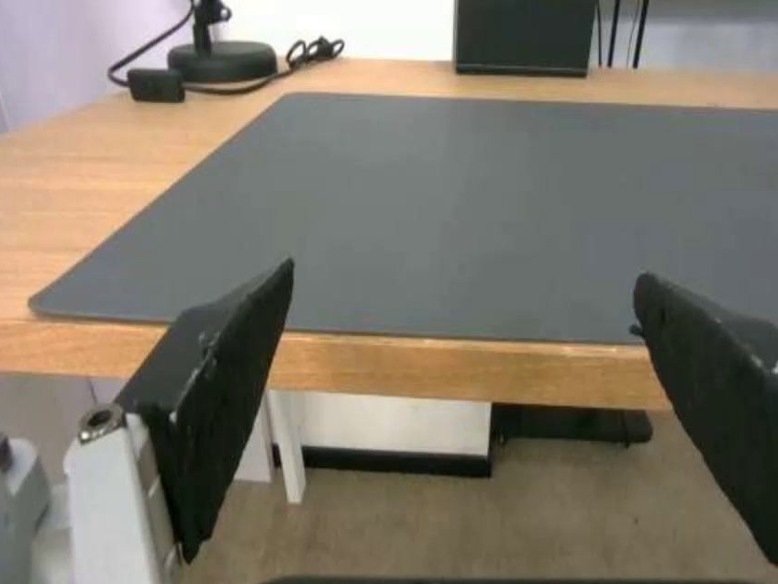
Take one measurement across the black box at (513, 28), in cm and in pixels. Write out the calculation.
Real span ≈ 20.3 cm
Edge pixels: (454, 27), (591, 31)
Span in pixels = √((591 - 454)² + (31 - 27)²) = 137 px
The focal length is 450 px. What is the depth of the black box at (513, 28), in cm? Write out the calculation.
Depth = focal length · real span / span in pixels = 450 · 20.3 / 137 = 66.7 cm
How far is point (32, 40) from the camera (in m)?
0.795
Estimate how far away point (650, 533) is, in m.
1.035
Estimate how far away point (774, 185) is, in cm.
34.2
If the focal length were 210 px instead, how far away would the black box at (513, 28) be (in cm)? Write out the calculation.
Depth = focal length · real span / span in pixels = 210 · 20.3 / 137 = 31.1 cm
